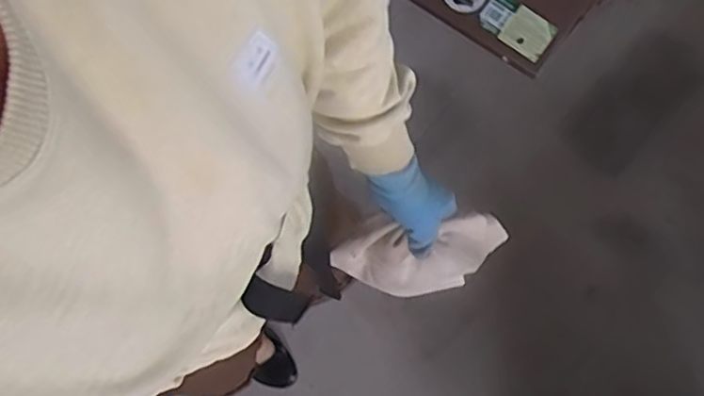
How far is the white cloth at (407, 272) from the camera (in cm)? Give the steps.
Edges: (331, 252), (495, 250)
Real size ≈ 19.0 cm
Size in pixels = √((495 - 331)² + (252 - 250)²) = 164 px
Focal length ≈ 610 px
Distance from the camera = focal length × real size / size in pixels = 610 × 19.0 / 164 = 70.7 cm
